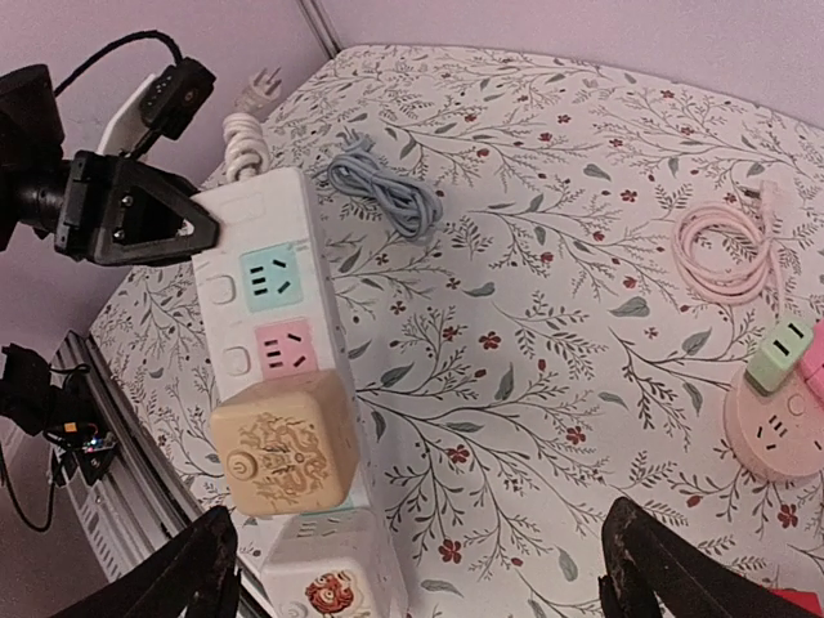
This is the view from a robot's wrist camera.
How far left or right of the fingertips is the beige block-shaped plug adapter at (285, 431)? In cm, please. left: 5.5 cm
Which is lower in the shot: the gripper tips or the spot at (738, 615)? the spot at (738, 615)
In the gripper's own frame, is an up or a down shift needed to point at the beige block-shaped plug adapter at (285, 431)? down
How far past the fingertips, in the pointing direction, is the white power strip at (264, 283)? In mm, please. 156 mm
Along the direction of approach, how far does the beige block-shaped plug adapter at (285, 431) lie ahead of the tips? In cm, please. 7.5 cm
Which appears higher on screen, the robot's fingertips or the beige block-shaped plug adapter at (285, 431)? the beige block-shaped plug adapter at (285, 431)
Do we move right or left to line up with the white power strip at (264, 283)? left
